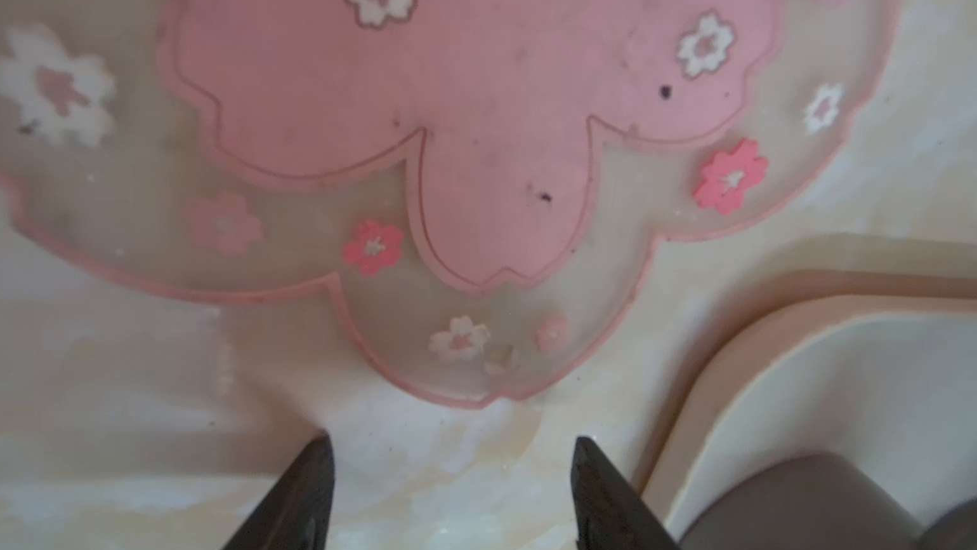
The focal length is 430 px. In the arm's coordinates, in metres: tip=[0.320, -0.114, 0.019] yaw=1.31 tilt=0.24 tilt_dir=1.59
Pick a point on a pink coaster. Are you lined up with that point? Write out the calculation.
Pink coaster: at (491, 52)
Spot straight below the gripper: (446, 432)
Offset right in the image ~ 0.008 m
Offset up in the image ~ 0.080 m
Image right, in the arm's axes = (cos(yaw), sin(yaw)) = (cos(1.31), sin(1.31)) = (0.258, 0.966)
Image up, in the arm's axes = (-sin(yaw), cos(yaw)) = (-0.966, 0.258)
Move = offset right * image right + offset up * image up = 0.008 * (0.258, 0.966) + 0.080 * (-0.966, 0.258) = (-0.075, 0.028) m
Goal = tip + move = (0.320, -0.114) + (-0.075, 0.028) = (0.245, -0.086) m
Length of the move = sqrt((-0.075)**2 + 0.028**2) = 0.080 m
Lined up (within 0.02 m)? 0.080 >= 0.02, so no
